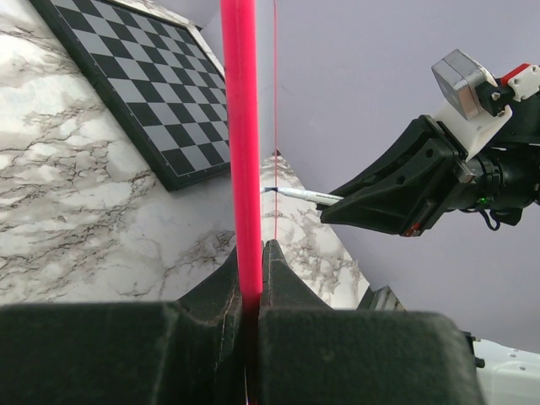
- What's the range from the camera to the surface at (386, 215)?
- around 31.5cm
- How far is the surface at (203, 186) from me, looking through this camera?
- around 43.6cm
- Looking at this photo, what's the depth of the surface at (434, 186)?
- around 28.4cm
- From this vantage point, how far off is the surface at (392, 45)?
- around 62.7cm
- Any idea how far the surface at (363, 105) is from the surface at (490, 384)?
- around 51.1cm
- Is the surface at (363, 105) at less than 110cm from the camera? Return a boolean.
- true
